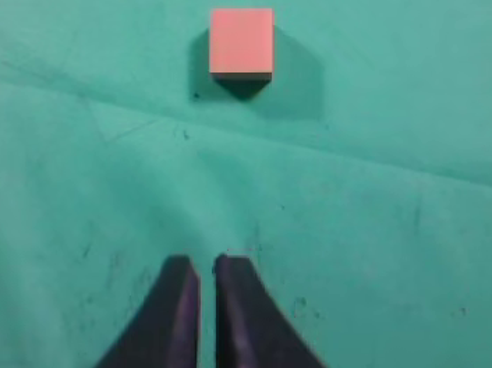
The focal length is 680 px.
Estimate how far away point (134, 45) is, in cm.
38.0
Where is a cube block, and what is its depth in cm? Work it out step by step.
Pixel: (240, 45)
Edge pixels: (241, 9), (241, 81)
Size in the image = 81 - 9 = 72 px
Actual size: about 3.7 cm
Distance from the camera = focal length * actual size / size in the image = 680 * 3.7 / 72 = 34.9 cm
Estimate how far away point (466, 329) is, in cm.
34.6
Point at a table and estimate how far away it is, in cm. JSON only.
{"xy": [455, 266], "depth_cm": 35.0}
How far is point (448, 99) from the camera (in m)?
0.360
